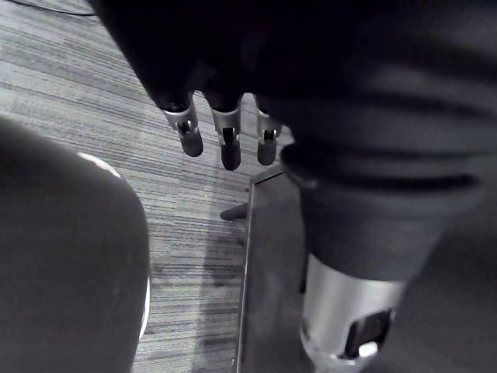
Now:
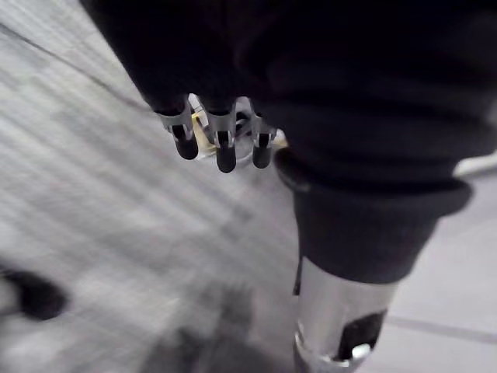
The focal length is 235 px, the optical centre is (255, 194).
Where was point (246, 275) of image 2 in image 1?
[239, 189]
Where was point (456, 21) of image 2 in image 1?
on the gripper
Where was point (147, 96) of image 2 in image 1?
on the gripper
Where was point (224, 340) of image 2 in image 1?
[236, 246]
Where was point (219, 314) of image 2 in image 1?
[224, 226]
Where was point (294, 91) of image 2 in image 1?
on the gripper
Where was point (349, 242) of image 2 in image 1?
on the gripper
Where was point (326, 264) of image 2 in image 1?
on the gripper
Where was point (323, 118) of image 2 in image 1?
on the gripper
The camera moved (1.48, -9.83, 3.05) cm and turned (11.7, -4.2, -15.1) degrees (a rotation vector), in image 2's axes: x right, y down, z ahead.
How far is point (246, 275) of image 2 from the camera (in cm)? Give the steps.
In image 1: (239, 189)
Lens distortion: small
Without the rotation = (239, 189) rotated by (-11.7, 4.2, 15.1) degrees = (252, 235)
Parallax in y = 235 − 275 = -40 px
Pixels from centre = 235 − 194 = 41 px
Depth = (focal length × move down − pixels from centre × move ahead) / parallax = (235 × (-9.83) − 41 × 3.05) / (-40) = (-2310.05 − 125.05) / (-40) = -2435.1 / (-40) = 60.9 cm
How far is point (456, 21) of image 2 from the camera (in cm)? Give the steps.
In image 1: it moves with the camera, so can't triangulate
Depth by eye ≈ 4.4 cm
